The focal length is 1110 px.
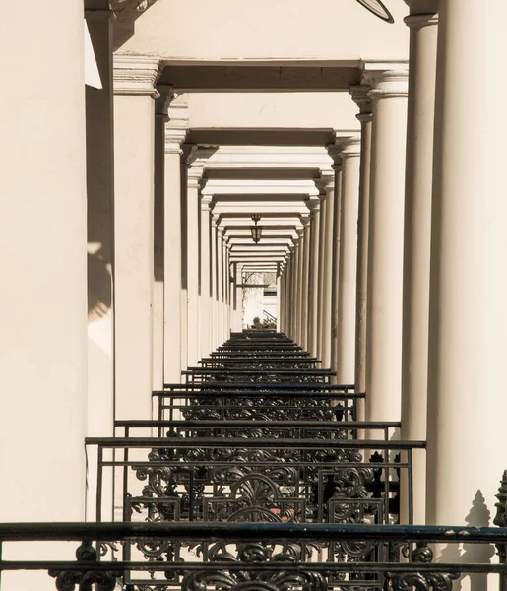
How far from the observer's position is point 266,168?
2575 cm

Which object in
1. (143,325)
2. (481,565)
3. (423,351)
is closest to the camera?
(481,565)

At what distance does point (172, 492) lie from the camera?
33.3ft

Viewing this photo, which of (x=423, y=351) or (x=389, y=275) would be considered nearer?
(x=423, y=351)

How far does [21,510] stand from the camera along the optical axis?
20.1 ft

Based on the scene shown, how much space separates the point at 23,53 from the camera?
242 inches

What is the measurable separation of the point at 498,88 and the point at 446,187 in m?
0.71

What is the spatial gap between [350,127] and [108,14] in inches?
349

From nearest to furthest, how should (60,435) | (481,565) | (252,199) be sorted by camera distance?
1. (481,565)
2. (60,435)
3. (252,199)

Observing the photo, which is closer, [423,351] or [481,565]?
[481,565]

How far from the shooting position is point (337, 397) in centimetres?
1356

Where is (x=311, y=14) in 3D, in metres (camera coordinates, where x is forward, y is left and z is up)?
(13.88, -0.73, 3.51)

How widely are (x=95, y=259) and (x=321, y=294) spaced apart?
16.0 metres

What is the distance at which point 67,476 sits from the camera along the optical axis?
6512 millimetres

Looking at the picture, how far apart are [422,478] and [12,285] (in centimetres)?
459

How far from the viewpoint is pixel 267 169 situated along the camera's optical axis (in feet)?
86.8

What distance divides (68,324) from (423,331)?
4.30m

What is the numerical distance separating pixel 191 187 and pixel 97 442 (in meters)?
15.7

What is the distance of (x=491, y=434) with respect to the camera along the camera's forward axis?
7082 mm

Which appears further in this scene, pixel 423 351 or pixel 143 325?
pixel 143 325

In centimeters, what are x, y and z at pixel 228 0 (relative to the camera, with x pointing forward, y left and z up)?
(1398, 31, 371)

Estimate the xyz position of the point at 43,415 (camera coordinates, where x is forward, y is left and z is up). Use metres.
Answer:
(6.27, 1.18, -0.68)

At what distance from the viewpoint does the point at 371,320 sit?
1380 cm
